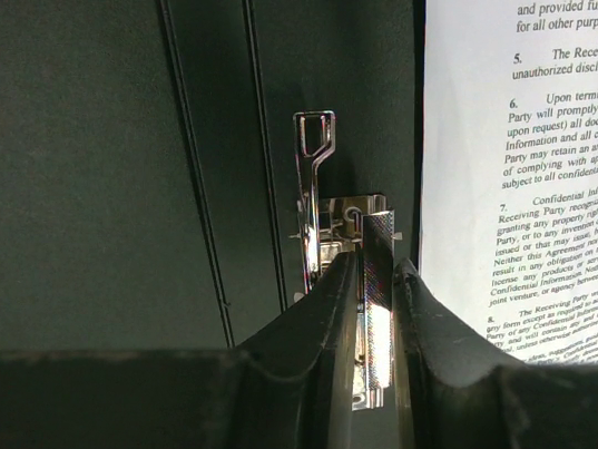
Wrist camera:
If I'm looking through this camera, how far away is the point at 256,213? Report lengths in centimetres. Answer in a sentence.
The camera sees the point at 256,213 at a depth of 14.8 cm.
Q: distance between the point at 536,97 and the point at 250,39? Report lengths in centimetres. Answer in a sentence.
The distance separating the point at 536,97 and the point at 250,39 is roughly 8.3 cm.
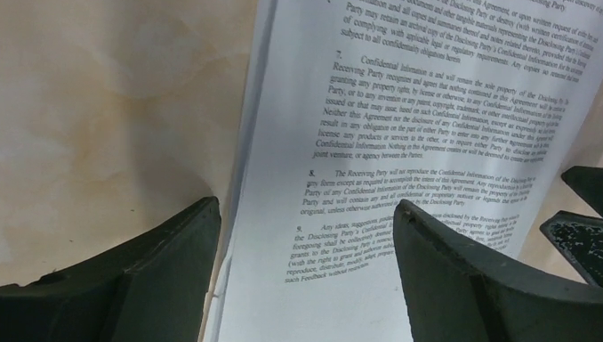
If I'm looking through this camera, how far away is the point at 537,183? Report lengths in centimetres. Answer in a sentence.
The camera sees the point at 537,183 at a depth of 25.4 cm.
Q: distance between the point at 222,186 and the point at 501,298? Report lengths in centimetres. Answer in a sentence.
The distance separating the point at 222,186 and the point at 501,298 is roughly 11.1 cm.
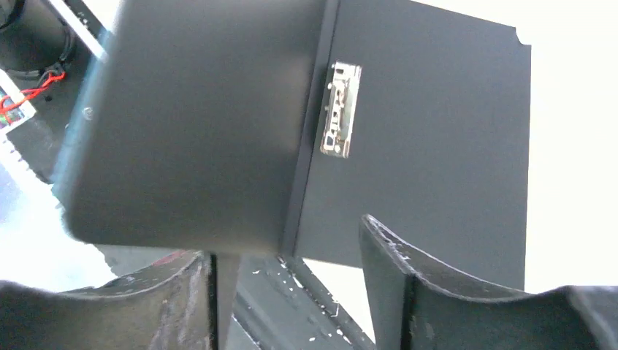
If I'm looking through this camera, how far away is the point at 586,138? Report lengths in centimetres. Answer in a sentence.
The camera sees the point at 586,138 at a depth of 35.4 cm.
Q: distance between the point at 288,305 and the point at 586,138? Report lengths in centimetres. Answer in a sentence.
The distance separating the point at 288,305 and the point at 586,138 is roughly 37.6 cm.
